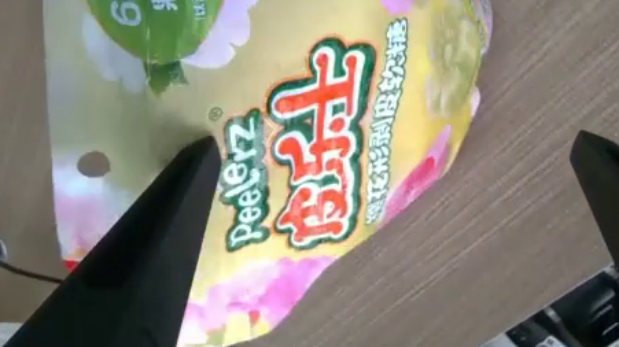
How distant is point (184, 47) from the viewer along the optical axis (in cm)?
12.5

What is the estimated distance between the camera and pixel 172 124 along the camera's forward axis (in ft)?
0.427

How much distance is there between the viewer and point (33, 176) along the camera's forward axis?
1.449 ft

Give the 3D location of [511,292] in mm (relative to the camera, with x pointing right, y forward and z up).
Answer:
(136, 289, -80)

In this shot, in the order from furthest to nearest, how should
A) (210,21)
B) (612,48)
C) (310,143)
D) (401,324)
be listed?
(401,324) → (612,48) → (310,143) → (210,21)

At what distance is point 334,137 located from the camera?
0.514 feet

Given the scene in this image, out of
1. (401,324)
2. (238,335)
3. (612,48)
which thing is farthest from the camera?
(401,324)

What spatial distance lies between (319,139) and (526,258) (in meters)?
0.195

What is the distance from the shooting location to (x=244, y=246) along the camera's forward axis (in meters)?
0.156

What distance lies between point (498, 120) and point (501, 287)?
11.6cm

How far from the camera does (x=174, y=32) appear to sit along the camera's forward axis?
122 mm

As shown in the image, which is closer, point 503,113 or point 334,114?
point 334,114

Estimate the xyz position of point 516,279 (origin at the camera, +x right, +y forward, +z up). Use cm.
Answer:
(13.7, 28.3, -7.0)

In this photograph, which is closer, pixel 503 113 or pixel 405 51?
pixel 405 51

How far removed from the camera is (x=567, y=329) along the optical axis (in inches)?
33.86

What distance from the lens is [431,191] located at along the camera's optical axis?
0.286 metres

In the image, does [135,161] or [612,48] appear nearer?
[135,161]

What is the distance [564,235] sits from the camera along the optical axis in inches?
10.26

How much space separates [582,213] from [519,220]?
3.6 centimetres

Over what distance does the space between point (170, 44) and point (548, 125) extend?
0.690 ft

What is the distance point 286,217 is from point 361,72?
57mm

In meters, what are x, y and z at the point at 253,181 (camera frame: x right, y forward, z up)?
(-0.017, 0.146, -0.003)
